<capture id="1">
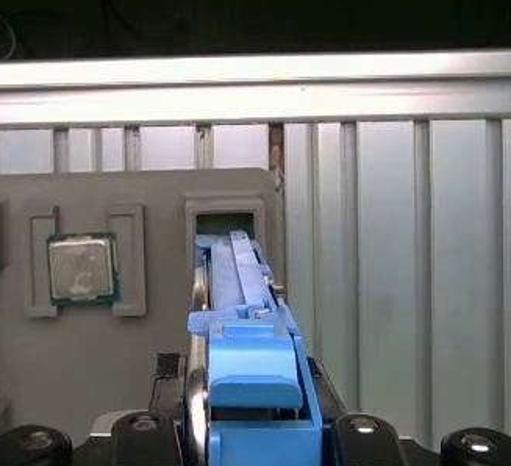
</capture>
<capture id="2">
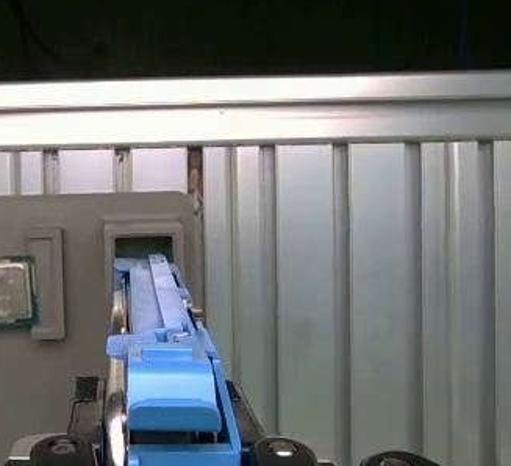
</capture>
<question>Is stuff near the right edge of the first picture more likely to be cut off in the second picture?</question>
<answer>no</answer>
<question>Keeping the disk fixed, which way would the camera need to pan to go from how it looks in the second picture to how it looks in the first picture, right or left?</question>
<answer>left</answer>
